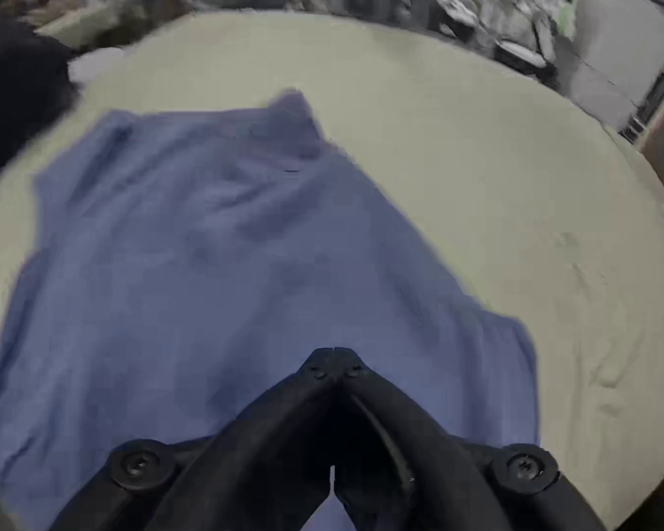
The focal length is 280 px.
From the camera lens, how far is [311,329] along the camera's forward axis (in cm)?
17.4

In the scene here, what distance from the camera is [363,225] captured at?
0.21 meters

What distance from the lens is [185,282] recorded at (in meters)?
0.18

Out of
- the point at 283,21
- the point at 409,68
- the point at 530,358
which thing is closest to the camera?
the point at 530,358

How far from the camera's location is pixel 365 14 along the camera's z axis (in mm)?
704

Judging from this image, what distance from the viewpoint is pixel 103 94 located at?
0.28 metres

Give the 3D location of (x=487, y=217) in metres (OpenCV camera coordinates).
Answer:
(0.157, -0.045, 0.249)

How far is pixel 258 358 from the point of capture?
0.16 m

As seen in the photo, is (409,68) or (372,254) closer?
(372,254)

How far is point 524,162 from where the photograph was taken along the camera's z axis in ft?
1.03

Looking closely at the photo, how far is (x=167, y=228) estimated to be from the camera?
19.3 cm

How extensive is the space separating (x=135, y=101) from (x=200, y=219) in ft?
0.87

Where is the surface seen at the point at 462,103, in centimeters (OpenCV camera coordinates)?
(21.2, -25.5, 36.2)

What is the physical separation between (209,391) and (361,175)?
8.32 inches

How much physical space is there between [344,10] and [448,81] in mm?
665

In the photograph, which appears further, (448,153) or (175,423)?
(448,153)

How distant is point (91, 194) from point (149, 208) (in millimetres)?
79

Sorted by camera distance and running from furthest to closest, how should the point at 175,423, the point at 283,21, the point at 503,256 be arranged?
the point at 283,21, the point at 503,256, the point at 175,423

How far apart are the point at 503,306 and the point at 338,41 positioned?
53.8 centimetres

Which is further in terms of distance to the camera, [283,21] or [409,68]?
[283,21]

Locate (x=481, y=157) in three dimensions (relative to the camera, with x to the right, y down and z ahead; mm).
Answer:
(189, -130, 297)

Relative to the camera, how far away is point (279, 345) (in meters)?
0.17

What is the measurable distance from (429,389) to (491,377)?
0.158ft
